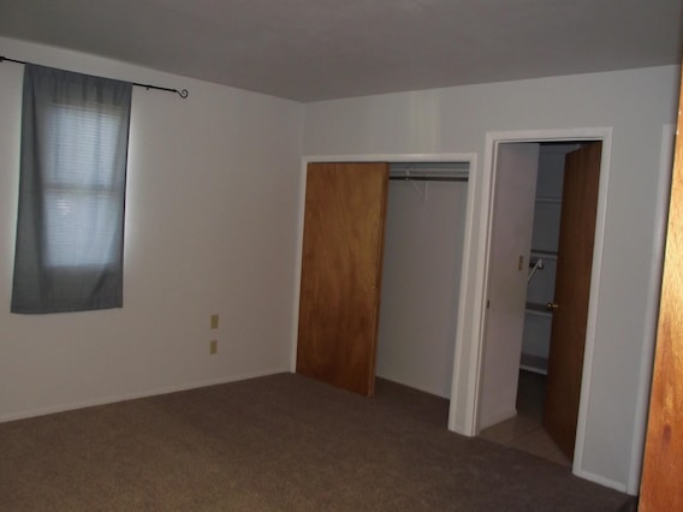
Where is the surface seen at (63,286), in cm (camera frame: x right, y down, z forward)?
(-186, 21, 392)

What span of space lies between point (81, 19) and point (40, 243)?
1.46 metres

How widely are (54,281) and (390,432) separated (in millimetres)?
2473

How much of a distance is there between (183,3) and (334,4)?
0.72m

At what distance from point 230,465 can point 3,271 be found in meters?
1.89

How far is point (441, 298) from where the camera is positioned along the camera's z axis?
501cm

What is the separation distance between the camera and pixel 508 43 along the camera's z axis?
3036mm

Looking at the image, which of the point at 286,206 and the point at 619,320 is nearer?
the point at 619,320

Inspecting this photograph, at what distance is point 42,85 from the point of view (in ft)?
12.1

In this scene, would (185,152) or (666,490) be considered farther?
(185,152)

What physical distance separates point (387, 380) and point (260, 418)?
1574 mm

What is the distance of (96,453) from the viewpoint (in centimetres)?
339

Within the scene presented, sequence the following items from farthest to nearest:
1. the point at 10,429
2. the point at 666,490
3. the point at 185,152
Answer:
the point at 185,152, the point at 10,429, the point at 666,490

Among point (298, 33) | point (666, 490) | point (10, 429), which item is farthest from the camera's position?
point (10, 429)

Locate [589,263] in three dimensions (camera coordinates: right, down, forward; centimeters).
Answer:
(158, 5, 372)

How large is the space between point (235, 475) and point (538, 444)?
2.10 metres

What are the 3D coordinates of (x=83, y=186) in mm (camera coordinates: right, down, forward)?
(-1728, -463, 3925)

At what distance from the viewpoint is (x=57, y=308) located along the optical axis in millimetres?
3908

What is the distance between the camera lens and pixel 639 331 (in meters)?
3.31

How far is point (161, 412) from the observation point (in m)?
4.11

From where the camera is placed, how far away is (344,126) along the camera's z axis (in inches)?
193

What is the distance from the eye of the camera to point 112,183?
4057 millimetres

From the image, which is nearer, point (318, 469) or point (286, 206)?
point (318, 469)
